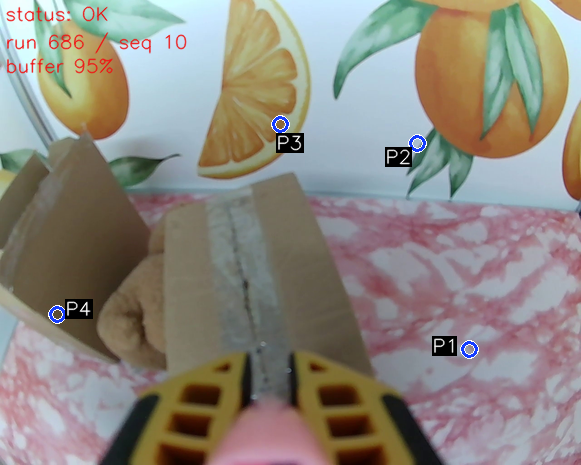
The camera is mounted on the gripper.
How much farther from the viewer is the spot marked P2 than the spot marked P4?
13.1 cm
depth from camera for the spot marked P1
27.5 cm
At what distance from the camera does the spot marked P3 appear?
43.8 cm
